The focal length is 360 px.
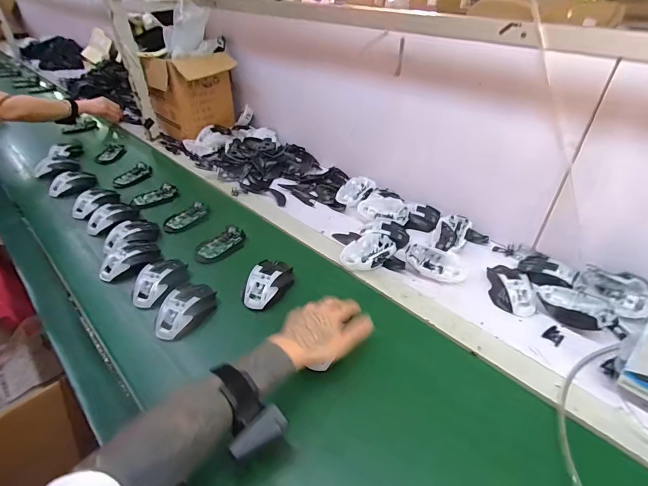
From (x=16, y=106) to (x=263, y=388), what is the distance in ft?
3.995

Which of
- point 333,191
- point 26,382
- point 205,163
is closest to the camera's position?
point 333,191

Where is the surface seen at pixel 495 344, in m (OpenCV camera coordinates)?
(0.273, 0.162, 0.581)

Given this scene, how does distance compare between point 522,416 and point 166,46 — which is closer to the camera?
point 522,416

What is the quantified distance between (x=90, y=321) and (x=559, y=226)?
0.873m

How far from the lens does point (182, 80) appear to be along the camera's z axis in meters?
1.089

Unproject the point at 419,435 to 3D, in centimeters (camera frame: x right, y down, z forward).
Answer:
(16.9, 34.3, 64.6)

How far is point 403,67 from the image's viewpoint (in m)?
0.766

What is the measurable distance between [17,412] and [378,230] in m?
0.740

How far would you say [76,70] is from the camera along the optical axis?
2045mm

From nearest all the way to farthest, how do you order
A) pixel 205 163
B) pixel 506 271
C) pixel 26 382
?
pixel 506 271 → pixel 205 163 → pixel 26 382

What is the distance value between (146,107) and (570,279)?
4.173ft

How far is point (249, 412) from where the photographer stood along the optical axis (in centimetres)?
41.9

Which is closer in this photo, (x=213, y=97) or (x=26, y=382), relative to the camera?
(x=213, y=97)

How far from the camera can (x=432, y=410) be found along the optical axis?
65.7 cm

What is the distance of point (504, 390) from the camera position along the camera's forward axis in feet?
2.085

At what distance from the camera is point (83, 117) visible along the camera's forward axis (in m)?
1.381

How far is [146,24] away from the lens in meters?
1.162

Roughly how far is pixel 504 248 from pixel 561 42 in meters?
0.384

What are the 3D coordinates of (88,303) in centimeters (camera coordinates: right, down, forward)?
(-44.9, 11.5, 69.4)

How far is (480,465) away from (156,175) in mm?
1050

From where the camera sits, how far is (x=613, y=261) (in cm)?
62.9
